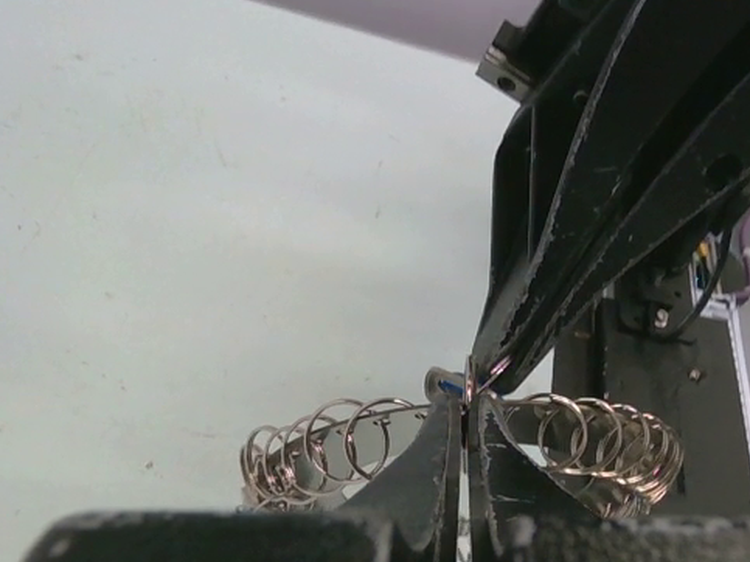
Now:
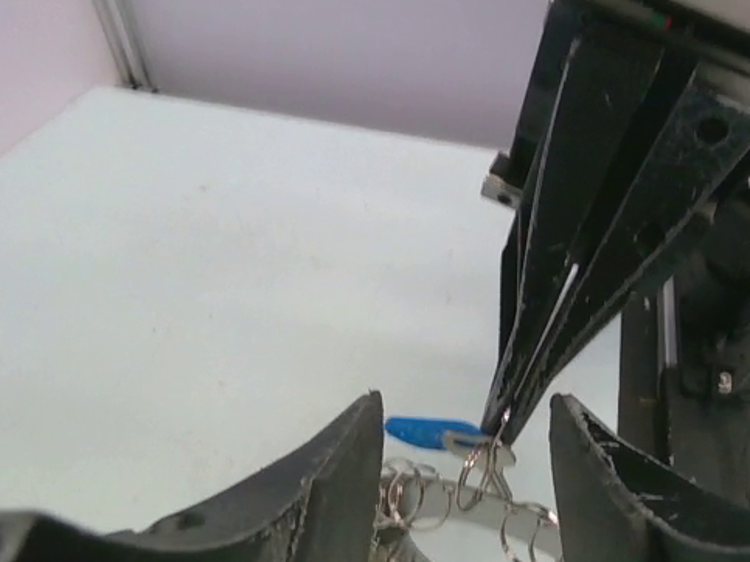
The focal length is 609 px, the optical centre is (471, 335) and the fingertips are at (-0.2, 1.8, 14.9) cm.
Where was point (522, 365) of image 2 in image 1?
[538, 308]
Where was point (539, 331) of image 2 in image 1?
[566, 270]
